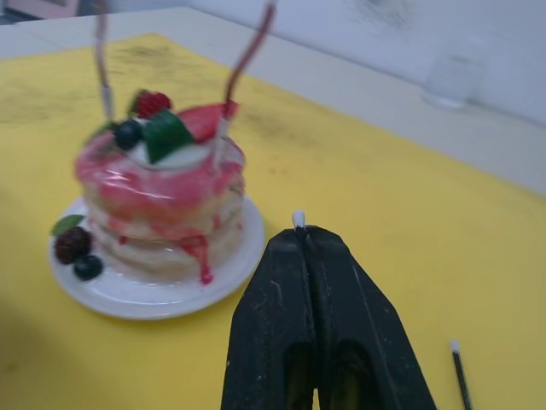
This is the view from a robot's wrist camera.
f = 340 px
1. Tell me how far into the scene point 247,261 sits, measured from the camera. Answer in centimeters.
Roughly 19 centimeters.
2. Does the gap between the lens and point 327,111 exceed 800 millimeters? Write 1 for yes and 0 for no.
0
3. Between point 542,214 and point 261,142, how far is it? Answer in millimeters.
Roughly 257 millimeters.
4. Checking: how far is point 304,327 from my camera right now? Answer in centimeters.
Roughly 6 centimeters from the viewpoint.
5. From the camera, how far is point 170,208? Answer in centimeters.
Looks like 15 centimeters.
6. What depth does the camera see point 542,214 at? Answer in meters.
The camera is 0.29 meters from point 542,214.
